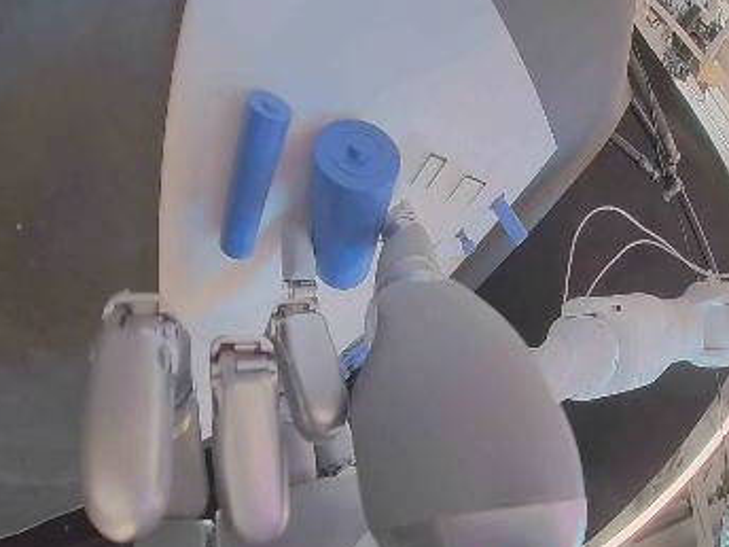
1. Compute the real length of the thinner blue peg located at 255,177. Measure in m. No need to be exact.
0.05
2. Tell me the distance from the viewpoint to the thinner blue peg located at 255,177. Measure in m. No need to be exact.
0.08
